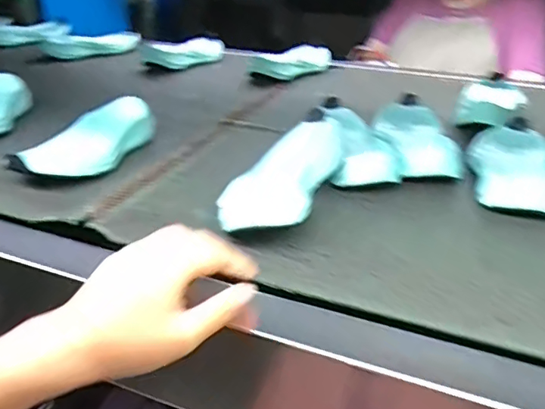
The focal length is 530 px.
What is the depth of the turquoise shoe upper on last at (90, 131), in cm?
57.6
